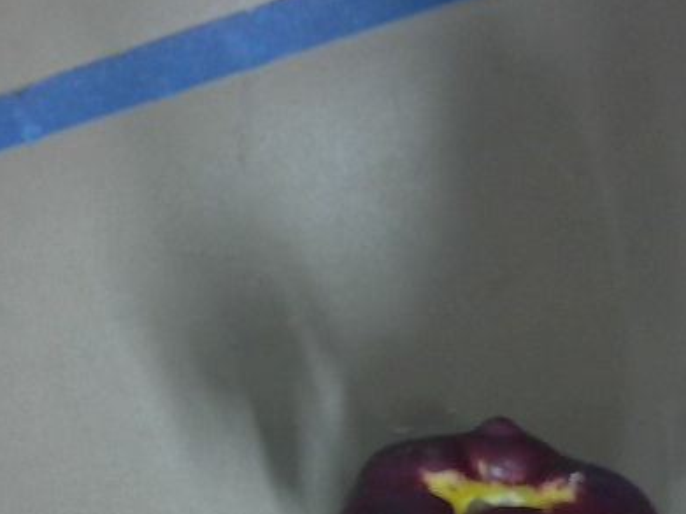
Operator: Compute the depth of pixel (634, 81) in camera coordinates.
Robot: 5.6 inches
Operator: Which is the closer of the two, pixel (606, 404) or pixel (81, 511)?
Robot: Pixel (606, 404)
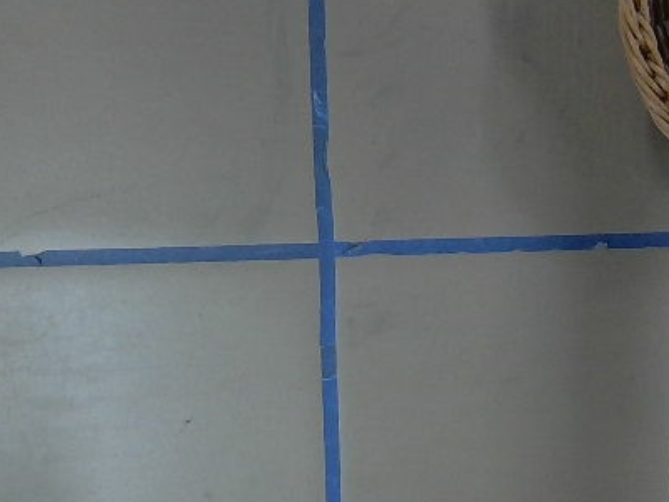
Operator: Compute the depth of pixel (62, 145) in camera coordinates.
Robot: 19.1 inches
